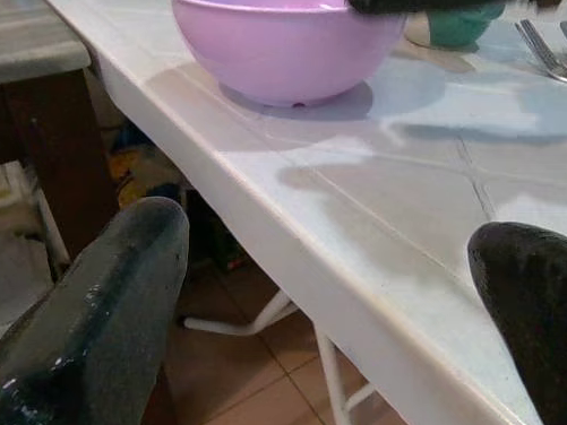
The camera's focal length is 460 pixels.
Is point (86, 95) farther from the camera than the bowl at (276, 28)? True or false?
True.
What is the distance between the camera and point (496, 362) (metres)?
0.137 m from the camera.
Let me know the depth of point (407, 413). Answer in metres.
0.159 m or so.
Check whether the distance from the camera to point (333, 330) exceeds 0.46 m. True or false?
False.
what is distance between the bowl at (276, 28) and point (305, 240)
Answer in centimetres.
Just about 10.1 cm.
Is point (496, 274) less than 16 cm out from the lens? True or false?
True.
